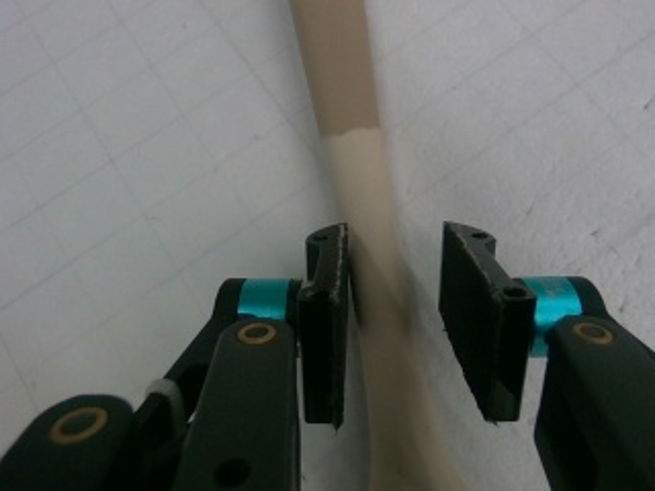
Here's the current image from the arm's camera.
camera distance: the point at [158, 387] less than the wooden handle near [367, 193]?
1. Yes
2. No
1
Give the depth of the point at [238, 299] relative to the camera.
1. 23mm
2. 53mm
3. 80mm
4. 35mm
3
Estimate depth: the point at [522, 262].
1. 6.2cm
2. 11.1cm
2
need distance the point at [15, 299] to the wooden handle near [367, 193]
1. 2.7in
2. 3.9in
2
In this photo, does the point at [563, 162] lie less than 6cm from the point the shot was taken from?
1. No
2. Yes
1
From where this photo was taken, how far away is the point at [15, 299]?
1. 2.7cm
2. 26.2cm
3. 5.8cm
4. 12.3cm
4
